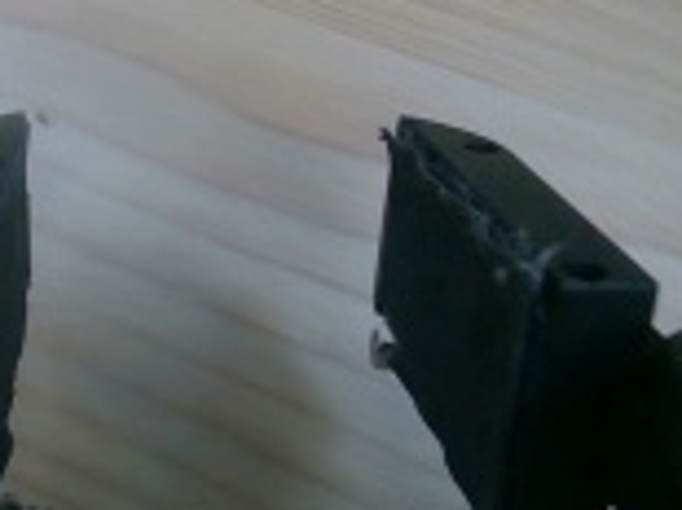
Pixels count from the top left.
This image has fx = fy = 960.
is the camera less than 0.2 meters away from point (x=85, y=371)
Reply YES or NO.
YES

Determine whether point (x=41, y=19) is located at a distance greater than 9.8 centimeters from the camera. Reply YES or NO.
YES

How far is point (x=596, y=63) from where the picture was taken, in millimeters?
157 millimeters

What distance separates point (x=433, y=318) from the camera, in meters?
0.09 meters

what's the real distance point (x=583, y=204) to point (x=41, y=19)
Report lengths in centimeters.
8 centimeters

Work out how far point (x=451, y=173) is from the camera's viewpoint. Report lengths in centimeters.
9 centimeters

